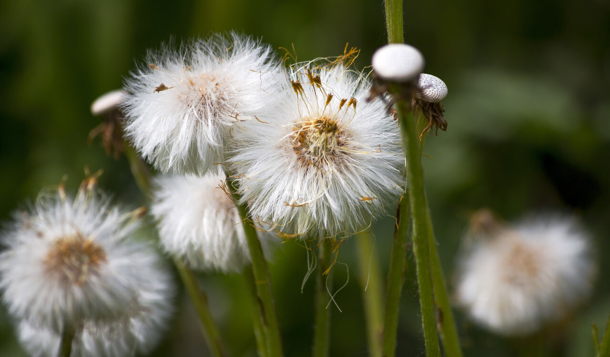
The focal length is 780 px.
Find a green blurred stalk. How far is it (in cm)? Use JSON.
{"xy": [183, 271], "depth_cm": 20.2}
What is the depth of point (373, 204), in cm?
17.4
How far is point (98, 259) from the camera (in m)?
0.204
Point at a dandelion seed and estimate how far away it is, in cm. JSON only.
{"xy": [320, 156], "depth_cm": 17.8}
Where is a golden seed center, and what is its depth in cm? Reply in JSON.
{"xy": [74, 259], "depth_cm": 20.0}
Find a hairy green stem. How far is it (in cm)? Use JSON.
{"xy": [420, 222], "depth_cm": 15.4}
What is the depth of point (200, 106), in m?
0.181
